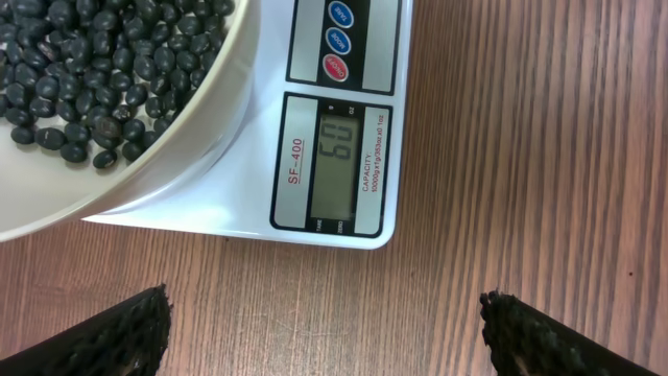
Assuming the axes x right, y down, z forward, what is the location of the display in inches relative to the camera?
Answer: (0.0, -0.2, 6.6)
